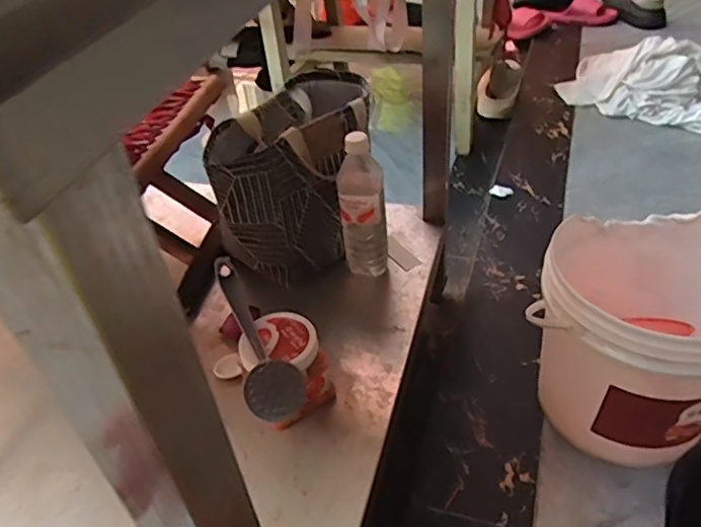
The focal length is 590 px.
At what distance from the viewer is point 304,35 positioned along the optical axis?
1.684 meters

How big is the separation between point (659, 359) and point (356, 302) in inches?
16.47

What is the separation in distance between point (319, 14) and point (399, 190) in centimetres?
84.1

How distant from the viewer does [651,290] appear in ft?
2.843

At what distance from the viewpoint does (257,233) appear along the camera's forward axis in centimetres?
83.7

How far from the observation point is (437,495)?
796 mm

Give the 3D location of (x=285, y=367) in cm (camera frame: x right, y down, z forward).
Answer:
(-7.2, 11.5, 65.6)

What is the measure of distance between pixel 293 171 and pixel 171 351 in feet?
2.033

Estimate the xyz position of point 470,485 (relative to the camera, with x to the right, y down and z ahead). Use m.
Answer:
(0.162, 0.301, 0.802)

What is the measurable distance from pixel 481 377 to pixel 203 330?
0.435m

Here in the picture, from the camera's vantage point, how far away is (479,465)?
823 mm

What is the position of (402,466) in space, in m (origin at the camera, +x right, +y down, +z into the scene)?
(0.073, 0.282, 0.825)

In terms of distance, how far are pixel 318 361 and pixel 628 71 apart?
55.38 inches

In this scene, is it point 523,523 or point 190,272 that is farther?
point 190,272

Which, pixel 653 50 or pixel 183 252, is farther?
pixel 653 50

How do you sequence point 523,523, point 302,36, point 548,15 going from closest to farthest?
point 523,523 < point 302,36 < point 548,15

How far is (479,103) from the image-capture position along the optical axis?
1.784 metres

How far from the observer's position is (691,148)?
1.455 metres

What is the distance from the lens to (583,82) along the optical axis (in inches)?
65.71

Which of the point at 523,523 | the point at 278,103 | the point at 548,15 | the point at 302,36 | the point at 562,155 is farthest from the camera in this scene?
the point at 548,15

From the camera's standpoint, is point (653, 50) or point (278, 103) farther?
point (653, 50)

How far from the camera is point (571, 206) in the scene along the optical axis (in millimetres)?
1300

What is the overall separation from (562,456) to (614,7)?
6.409 ft
